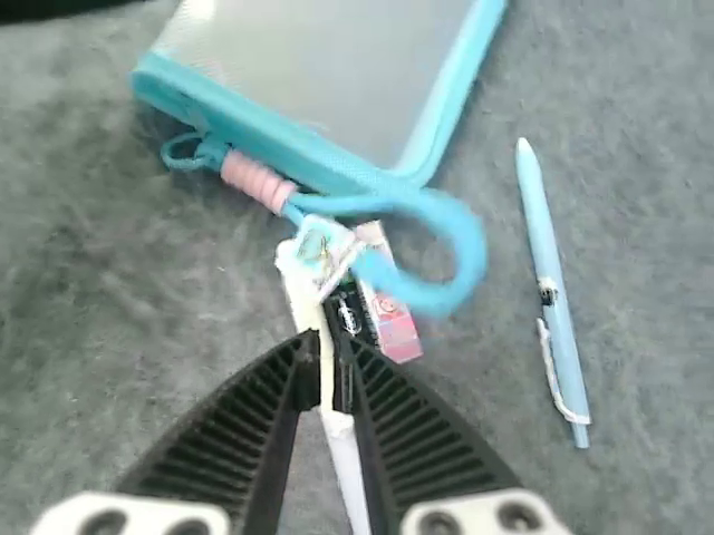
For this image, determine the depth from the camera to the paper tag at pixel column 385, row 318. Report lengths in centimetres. 20.7 cm
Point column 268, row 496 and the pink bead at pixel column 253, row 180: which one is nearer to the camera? point column 268, row 496
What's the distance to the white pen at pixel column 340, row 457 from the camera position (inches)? 8.0 in
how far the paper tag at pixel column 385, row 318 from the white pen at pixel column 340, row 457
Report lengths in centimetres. 5.8 cm
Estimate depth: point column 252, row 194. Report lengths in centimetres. 21.7 cm
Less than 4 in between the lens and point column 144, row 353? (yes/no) no
